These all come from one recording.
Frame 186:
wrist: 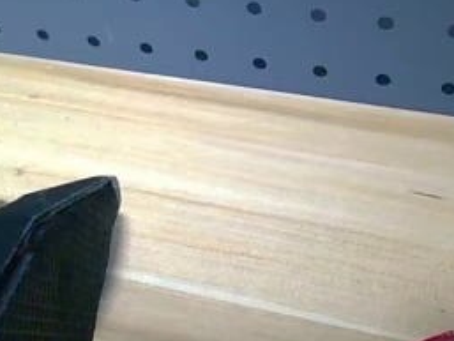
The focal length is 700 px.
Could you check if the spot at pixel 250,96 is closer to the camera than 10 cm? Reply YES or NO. NO
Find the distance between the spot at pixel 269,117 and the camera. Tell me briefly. 27.3 cm or so.
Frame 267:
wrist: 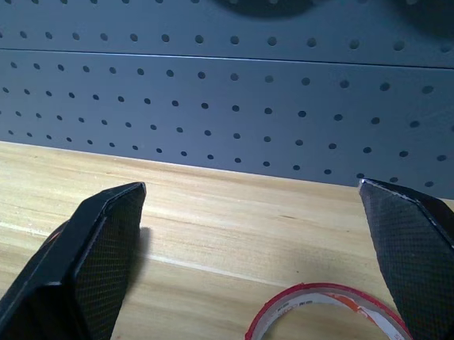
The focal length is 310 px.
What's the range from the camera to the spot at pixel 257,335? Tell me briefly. It's 16.0 cm away.
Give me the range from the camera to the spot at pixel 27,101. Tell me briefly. Depth: 30.0 cm.
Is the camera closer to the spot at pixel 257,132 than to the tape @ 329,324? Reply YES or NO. NO
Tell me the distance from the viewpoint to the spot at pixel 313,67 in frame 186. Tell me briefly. Estimated at 27.5 cm.
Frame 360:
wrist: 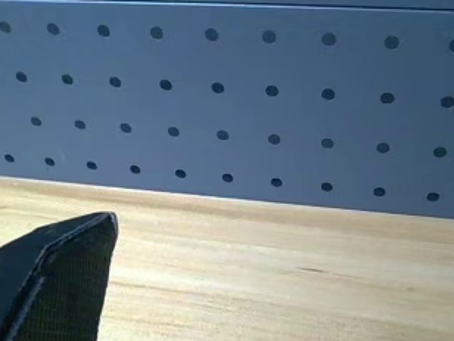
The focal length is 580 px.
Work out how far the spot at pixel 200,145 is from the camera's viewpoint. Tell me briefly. That's 29.8 cm.
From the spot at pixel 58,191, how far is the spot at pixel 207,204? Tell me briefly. I'd say 7.8 cm.
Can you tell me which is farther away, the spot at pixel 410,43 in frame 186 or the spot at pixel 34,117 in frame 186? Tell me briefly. I'd go with the spot at pixel 34,117 in frame 186.
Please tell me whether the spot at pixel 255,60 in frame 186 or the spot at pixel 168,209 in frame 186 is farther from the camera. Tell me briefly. The spot at pixel 255,60 in frame 186, by depth.
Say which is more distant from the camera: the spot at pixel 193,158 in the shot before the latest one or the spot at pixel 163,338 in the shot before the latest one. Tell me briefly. The spot at pixel 193,158 in the shot before the latest one.
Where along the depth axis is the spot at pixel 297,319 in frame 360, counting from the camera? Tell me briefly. 23.1 cm from the camera.
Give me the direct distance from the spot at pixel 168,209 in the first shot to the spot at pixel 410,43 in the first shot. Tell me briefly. 10.6 cm or so.
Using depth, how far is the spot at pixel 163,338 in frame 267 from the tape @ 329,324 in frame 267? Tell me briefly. It comes to 9.3 cm.
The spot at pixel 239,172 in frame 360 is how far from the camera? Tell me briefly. 30.2 cm from the camera.
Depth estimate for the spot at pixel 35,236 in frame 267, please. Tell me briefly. The depth is 23.4 cm.
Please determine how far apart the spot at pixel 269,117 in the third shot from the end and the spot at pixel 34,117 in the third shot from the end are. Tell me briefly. approx 9.7 cm
